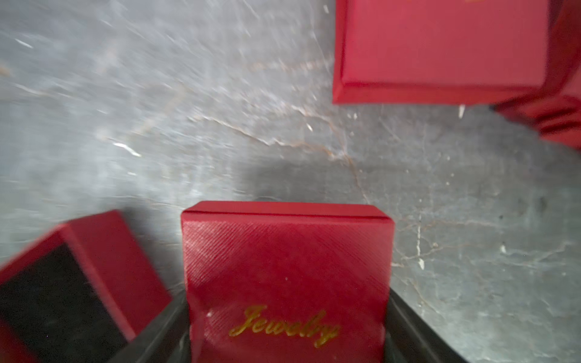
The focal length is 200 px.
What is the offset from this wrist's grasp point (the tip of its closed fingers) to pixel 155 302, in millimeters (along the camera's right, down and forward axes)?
(-77, 16, 23)

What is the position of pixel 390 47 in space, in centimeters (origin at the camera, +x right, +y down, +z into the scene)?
(4.4, -5.1, 8.4)

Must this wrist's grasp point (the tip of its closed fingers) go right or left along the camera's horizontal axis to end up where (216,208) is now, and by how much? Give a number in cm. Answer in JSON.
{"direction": "left", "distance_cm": 2.8}

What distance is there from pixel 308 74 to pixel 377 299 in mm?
114

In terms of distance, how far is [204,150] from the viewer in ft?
0.417

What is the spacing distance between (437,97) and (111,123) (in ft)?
0.613

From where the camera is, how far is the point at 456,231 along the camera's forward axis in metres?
0.122

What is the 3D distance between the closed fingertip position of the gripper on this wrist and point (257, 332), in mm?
19

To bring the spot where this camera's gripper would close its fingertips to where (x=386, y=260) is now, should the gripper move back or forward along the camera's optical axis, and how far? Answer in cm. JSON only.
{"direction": "back", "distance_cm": 1.7}

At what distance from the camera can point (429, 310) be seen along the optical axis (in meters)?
0.124

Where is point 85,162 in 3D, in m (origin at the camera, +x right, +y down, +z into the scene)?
(-0.128, -0.011, 0.130)

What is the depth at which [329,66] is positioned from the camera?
0.402ft

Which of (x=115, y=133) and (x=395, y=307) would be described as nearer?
(x=395, y=307)

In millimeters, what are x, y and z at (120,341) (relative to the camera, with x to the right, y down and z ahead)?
(-97, 89, 120)

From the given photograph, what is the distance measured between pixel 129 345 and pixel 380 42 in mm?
135

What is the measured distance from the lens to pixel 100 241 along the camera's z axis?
0.109 metres

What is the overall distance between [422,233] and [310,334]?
0.089 meters

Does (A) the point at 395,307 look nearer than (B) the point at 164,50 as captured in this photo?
Yes

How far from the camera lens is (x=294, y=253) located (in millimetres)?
79

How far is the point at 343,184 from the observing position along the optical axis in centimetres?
12.4

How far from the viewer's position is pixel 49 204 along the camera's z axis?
132mm

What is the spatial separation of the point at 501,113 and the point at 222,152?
0.544 feet

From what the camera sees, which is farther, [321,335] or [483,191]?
[483,191]

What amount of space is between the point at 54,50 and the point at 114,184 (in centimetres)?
8.8

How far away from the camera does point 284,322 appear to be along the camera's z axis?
3.18 inches
